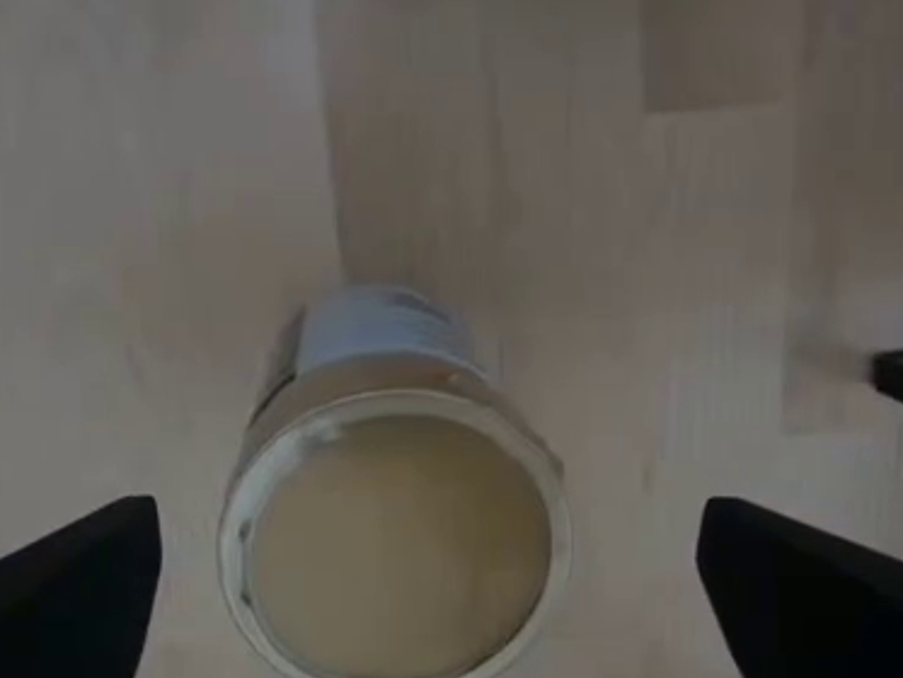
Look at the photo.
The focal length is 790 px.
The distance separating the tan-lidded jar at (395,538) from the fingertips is 1.7 cm.
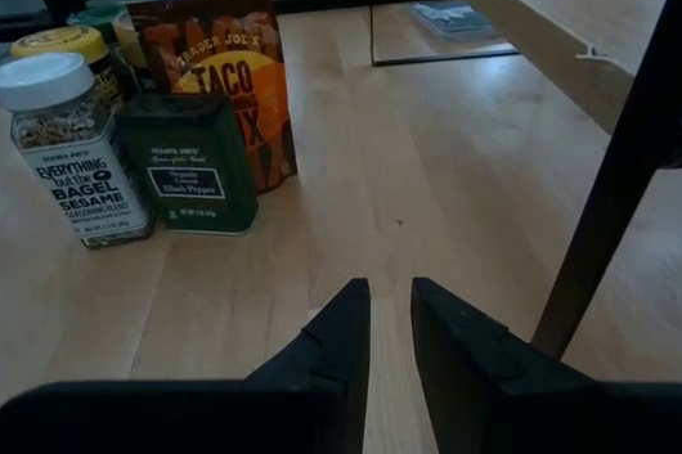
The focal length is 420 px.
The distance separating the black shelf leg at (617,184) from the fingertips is 5.7 cm.
